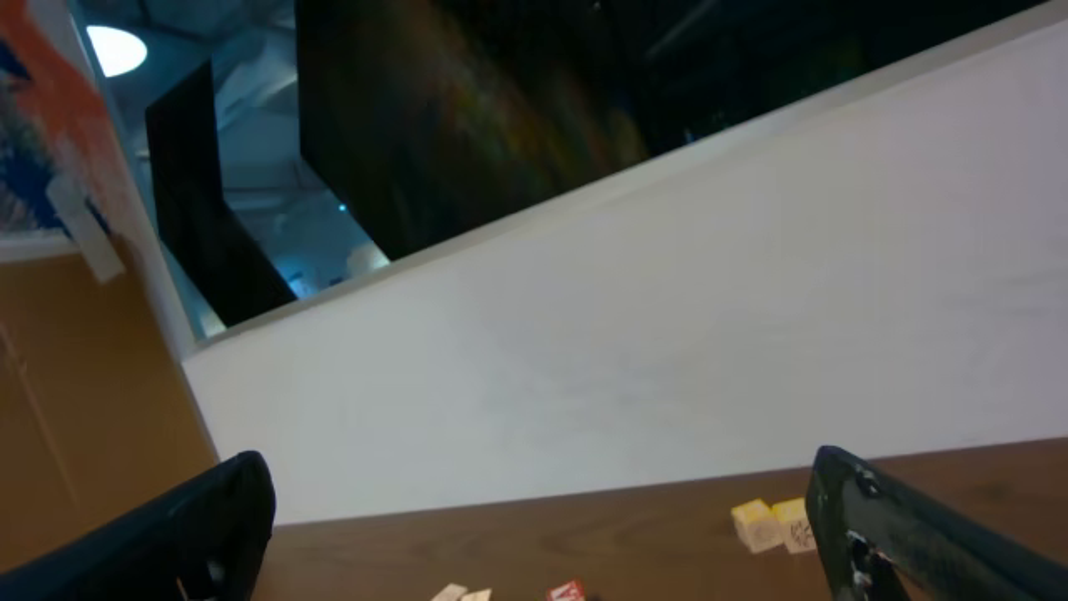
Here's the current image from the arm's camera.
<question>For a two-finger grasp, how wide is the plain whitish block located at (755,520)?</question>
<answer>4cm</answer>
